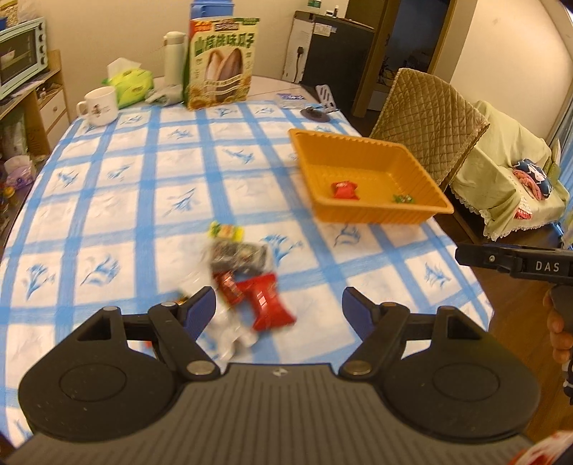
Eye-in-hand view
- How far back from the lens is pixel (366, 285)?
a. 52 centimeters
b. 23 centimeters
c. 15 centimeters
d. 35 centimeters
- d
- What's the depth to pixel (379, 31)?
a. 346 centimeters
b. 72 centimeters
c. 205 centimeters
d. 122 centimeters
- c
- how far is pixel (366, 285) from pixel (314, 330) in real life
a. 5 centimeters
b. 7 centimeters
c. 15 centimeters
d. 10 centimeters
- d
